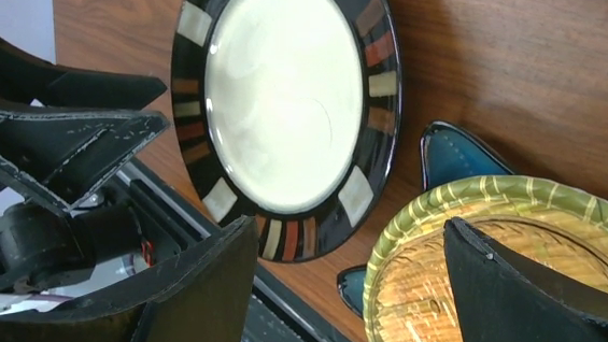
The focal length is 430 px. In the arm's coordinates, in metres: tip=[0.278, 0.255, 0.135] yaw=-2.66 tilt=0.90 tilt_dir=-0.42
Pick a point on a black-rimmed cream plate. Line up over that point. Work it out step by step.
Black-rimmed cream plate: pixel (285, 86)
Going straight down, the gripper lands at: (445, 184)
Error right in the image ≈ -0.127 m
Error up in the image ≈ 0.046 m
Image right, in the arm's axes = (cos(yaw), sin(yaw)) = (cos(-2.66), sin(-2.66)) = (-0.886, -0.463)
Image up, in the arm's axes = (-sin(yaw), cos(yaw)) = (0.463, -0.886)
Move = error right · image right + error up · image up = -0.127 · (-0.886, -0.463) + 0.046 · (0.463, -0.886) = (0.134, 0.018) m
New position = tip + move = (0.278, 0.255) + (0.134, 0.018) = (0.412, 0.273) m
Length of the move = √(0.134² + 0.018²) = 0.135 m
Lined up before moving (within 0.02 m)? 0.135 ≥ 0.02, so no
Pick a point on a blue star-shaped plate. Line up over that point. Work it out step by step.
Blue star-shaped plate: pixel (457, 158)
Going straight down, the gripper lands at: (445, 184)
Error right in the image ≈ 0.002 m
Error up in the image ≈ 0.012 m
Image right, in the arm's axes = (cos(yaw), sin(yaw)) = (cos(-2.66), sin(-2.66)) = (-0.886, -0.463)
Image up, in the arm's axes = (-sin(yaw), cos(yaw)) = (0.463, -0.886)
Move = error right · image right + error up · image up = 0.002 · (-0.886, -0.463) + 0.012 · (0.463, -0.886) = (0.004, -0.012) m
New position = tip + move = (0.278, 0.255) + (0.004, -0.012) = (0.282, 0.243) m
Length of the move = √(0.004² + (-0.012)²) = 0.013 m
Lined up before moving (within 0.02 m)? 0.013 < 0.02, so yes
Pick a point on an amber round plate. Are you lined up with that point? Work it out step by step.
Amber round plate: pixel (419, 307)
Going straight down, the gripper lands at: (445, 184)
Error right in the image ≈ -0.015 m
Error up in the image ≈ -0.074 m
Image right, in the arm's axes = (cos(yaw), sin(yaw)) = (cos(-2.66), sin(-2.66)) = (-0.886, -0.463)
Image up, in the arm's axes = (-sin(yaw), cos(yaw)) = (0.463, -0.886)
Move = error right · image right + error up · image up = -0.015 · (-0.886, -0.463) + (-0.074) · (0.463, -0.886) = (-0.021, 0.073) m
New position = tip + move = (0.278, 0.255) + (-0.021, 0.073) = (0.257, 0.328) m
Length of the move = √((-0.021)² + 0.073²) = 0.076 m
Lined up (within 0.02 m)? 0.076 ≥ 0.02, so no
